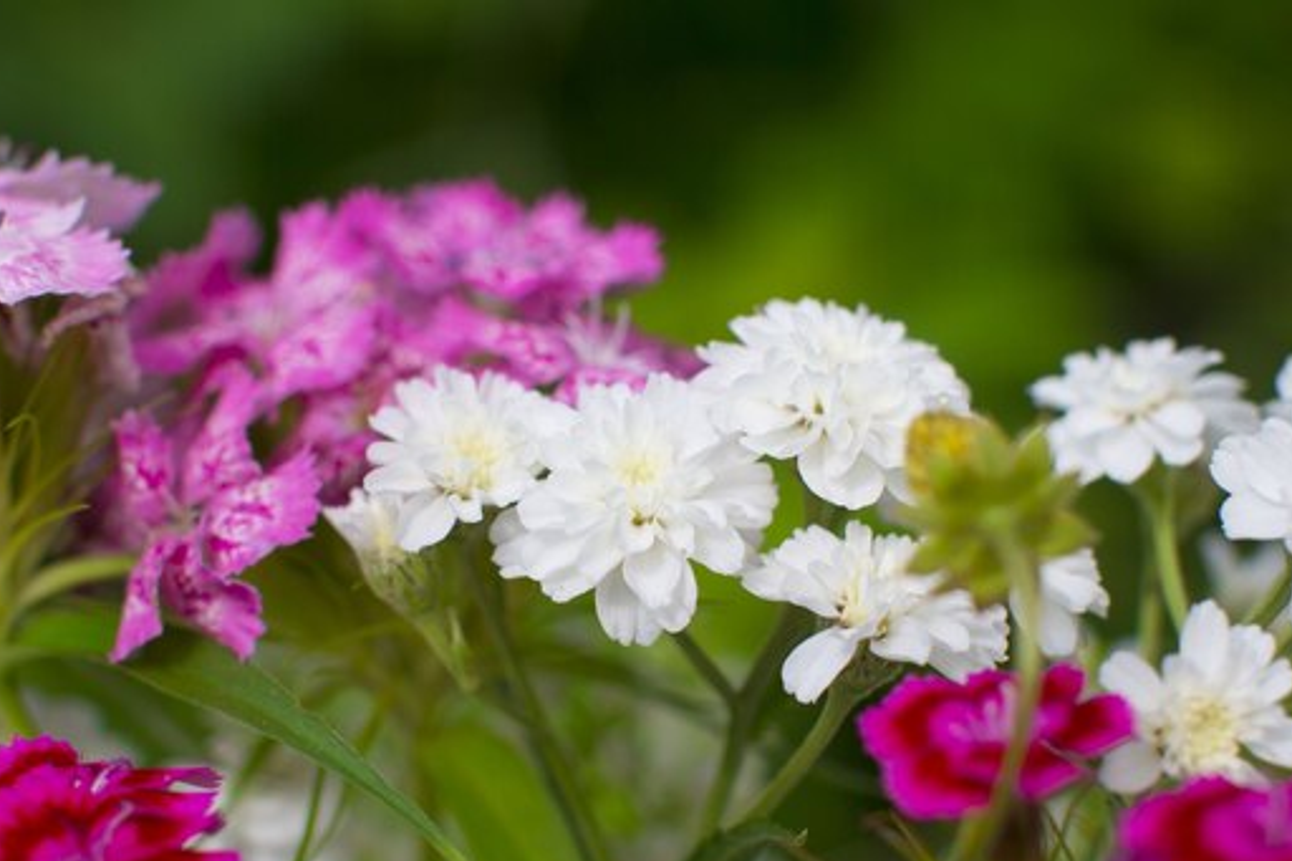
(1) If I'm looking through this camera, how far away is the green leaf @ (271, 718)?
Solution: 22.0 cm
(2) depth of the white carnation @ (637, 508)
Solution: 21.3 cm
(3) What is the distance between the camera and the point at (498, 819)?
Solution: 25.2 cm
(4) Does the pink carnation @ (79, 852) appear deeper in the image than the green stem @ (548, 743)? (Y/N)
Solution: N
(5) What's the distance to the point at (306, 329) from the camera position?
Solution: 24.5 cm
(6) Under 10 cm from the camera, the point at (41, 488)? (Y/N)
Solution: N
